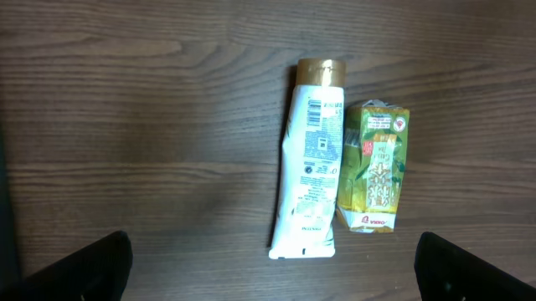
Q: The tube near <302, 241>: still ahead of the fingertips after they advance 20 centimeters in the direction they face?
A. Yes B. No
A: B. No
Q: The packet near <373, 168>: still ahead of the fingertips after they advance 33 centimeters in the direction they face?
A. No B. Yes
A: A. No
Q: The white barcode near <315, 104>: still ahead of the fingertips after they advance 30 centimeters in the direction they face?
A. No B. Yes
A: A. No
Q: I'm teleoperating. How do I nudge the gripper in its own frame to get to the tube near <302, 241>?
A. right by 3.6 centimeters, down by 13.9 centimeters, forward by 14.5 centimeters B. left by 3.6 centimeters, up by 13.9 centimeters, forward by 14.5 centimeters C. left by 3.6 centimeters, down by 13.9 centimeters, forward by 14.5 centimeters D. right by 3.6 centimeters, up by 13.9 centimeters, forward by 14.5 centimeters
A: A. right by 3.6 centimeters, down by 13.9 centimeters, forward by 14.5 centimeters
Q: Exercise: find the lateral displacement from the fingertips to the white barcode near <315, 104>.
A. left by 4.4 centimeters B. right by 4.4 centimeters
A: B. right by 4.4 centimeters
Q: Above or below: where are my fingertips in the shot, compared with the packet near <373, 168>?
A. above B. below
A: B. below
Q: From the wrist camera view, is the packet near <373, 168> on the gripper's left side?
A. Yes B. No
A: B. No
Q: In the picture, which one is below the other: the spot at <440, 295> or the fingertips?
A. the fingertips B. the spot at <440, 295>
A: B. the spot at <440, 295>
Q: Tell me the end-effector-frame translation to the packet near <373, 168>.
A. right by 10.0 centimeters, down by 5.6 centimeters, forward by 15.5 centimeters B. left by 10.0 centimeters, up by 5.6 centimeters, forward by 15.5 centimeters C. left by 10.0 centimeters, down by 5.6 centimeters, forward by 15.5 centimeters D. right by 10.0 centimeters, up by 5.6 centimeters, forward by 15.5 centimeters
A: A. right by 10.0 centimeters, down by 5.6 centimeters, forward by 15.5 centimeters
